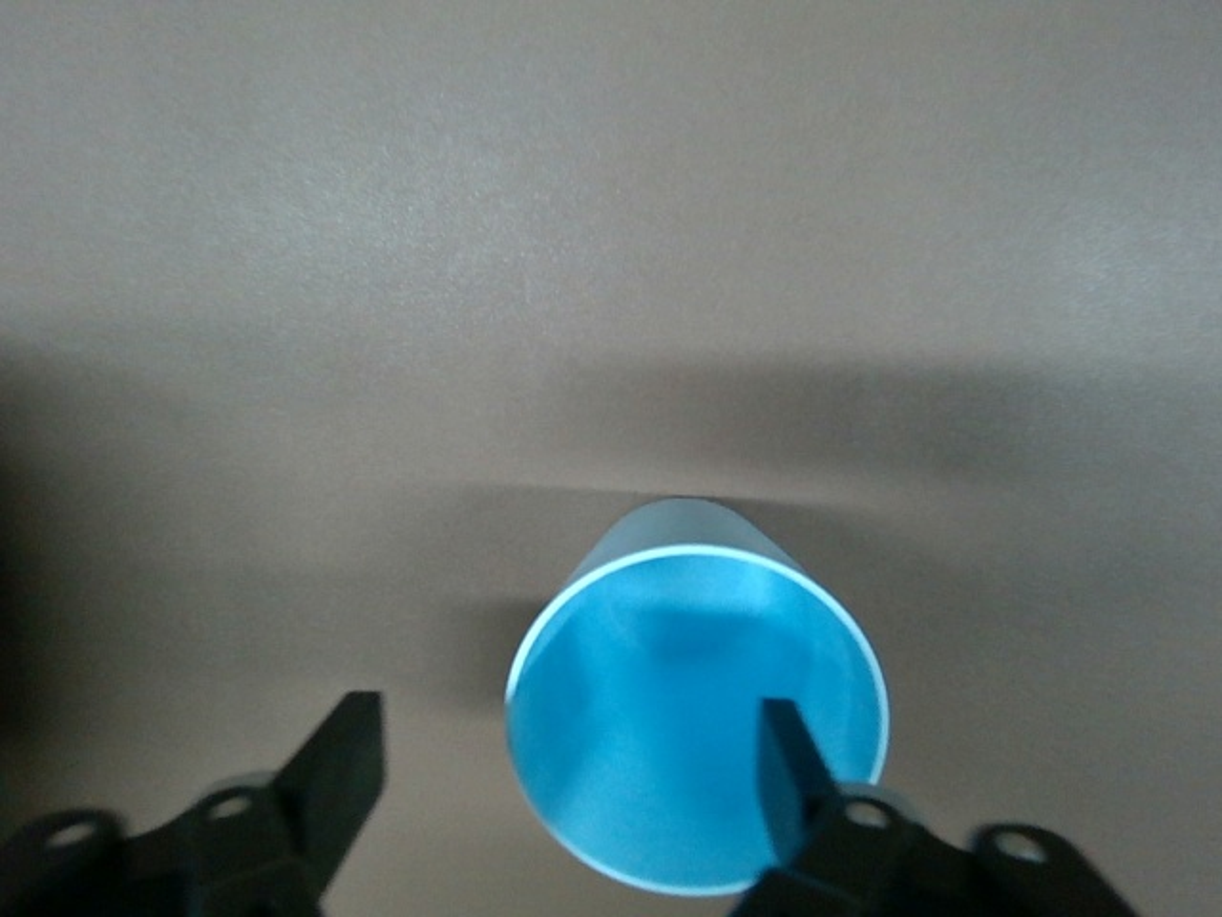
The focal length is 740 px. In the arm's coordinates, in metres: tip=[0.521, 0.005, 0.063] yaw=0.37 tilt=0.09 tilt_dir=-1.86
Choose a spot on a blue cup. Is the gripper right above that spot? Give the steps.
Blue cup: pixel (684, 621)
Going straight down, the gripper lands at: (588, 664)
Offset right in the picture ≈ 0.027 m
Offset up in the picture ≈ 0.003 m
Picture right, in the arm's axes = (cos(yaw), sin(yaw)) = (cos(0.37), sin(0.37)) = (0.932, 0.362)
Picture up, in the arm's axes = (-sin(yaw), cos(yaw)) = (-0.362, 0.932)
Move = offset right * picture right + offset up * picture up = 0.027 * (0.932, 0.362) + 0.003 * (-0.362, 0.932) = (0.024, 0.013) m
Target = tip + move = (0.521, 0.005) + (0.024, 0.013) = (0.545, 0.018) m
Distance to move = sqrt(0.024^2 + 0.013^2) = 0.027 m
Lined up (within 0.02 m)? 0.027 >= 0.02, so no
